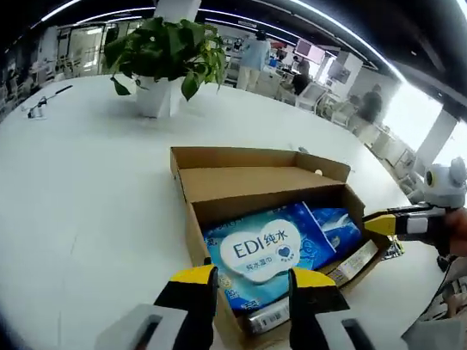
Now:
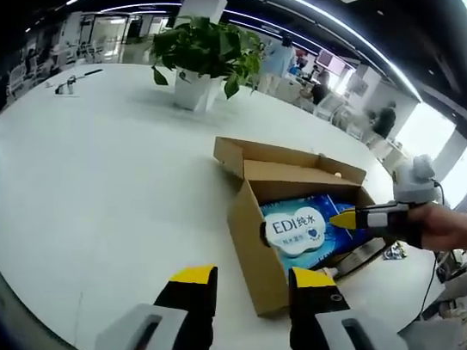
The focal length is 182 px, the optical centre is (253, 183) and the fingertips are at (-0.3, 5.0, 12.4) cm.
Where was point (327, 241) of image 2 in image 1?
[303, 259]
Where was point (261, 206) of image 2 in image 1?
[217, 229]
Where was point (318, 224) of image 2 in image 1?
[291, 240]
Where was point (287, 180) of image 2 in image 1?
[244, 194]
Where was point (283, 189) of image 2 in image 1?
[242, 204]
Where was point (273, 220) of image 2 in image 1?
[233, 242]
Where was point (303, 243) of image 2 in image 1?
[272, 266]
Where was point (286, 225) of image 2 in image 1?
[251, 247]
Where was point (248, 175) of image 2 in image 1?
[190, 196]
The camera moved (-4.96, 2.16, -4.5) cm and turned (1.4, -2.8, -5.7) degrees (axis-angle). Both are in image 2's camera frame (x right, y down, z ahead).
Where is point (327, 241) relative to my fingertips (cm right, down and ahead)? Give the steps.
In image 1: (303, 259)
Lens distortion: large, but it mostly cancels out here
Without the rotation = (303, 259) rotated by (-1.4, 2.8, 5.7) degrees = (305, 271)
Disparity in y = 271 - 241 = 30 px
Pixels from centre = 271 - 183 = 88 px
Depth = (focal length × move down - pixels from centre × move ahead) / disparity = (182 × 2.16 - 88 × (-4.5)) / 30 = (393.12 - (-396)) / 30 = 789.12 / 30 = 26.3 cm
Right of the camera ≈ 11.8 cm
Down from the camera ≈ 9.2 cm
From the fingertips = (right, down, depth) - fingertips = (11.8, 9.2, 26.3) - (-0.3, 5.0, 12.4) = (12.1, 4.2, 13.9) cm
If I closed now, would that point be between the fingertips? no
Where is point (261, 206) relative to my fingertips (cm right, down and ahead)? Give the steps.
In image 1: (217, 229)
Lens distortion: small
Without the rotation = (217, 229) rotated by (-1.4, 2.8, 5.7) degrees = (221, 230)
Disparity in x = 221 - 261 = -40 px
Pixels from centre = 221 - 253 = -32 px
Depth = (focal length × move right - pixels from centre × move ahead) / disparity = (182 × (-4.96) - (-32) × (-4.5)) / (-40) = (-902.72 - 144) / (-40) = -1046.72 / (-40) = 26.2 cm
Right of the camera = (x - centre x) × depth / focal length = (261 - 253) × 26.2 / 182 = 1.2 cm
Down from the camera = (y - centre y) × depth / focal length = (206 - 183) × 26.2 / 182 = 3.3 cm
From the fingertips = (right, down, depth) - fingertips = (1.2, 3.3, 26.2) - (-0.3, 5.0, 12.4) = (1.5, -1.7, 13.8) cm
If I closed now, would that point be between the fingertips? no
